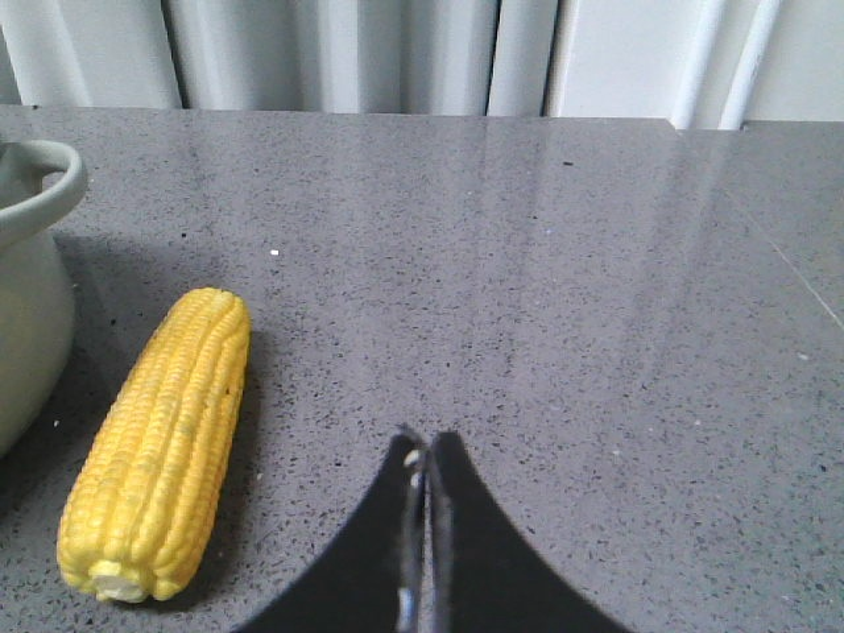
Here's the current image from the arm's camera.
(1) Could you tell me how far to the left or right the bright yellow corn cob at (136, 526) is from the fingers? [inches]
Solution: 3.8 inches to the left
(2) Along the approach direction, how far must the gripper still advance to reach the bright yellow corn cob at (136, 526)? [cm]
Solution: 8.0 centimeters
